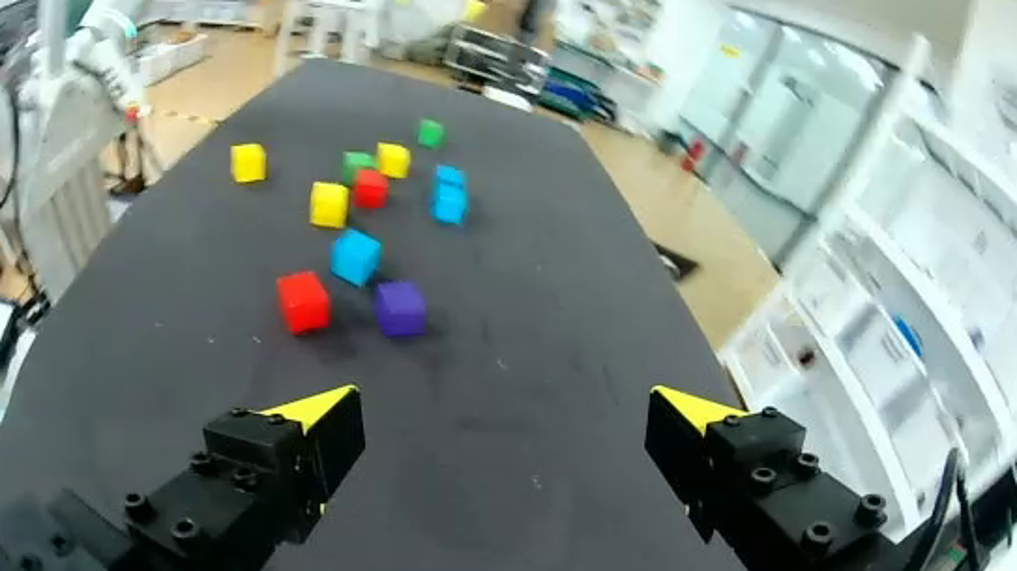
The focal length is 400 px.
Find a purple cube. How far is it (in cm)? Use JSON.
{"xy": [399, 306], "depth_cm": 28.3}
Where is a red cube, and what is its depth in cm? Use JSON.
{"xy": [304, 298], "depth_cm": 25.1}
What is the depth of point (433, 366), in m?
0.287
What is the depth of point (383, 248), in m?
0.367
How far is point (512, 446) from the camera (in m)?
0.257
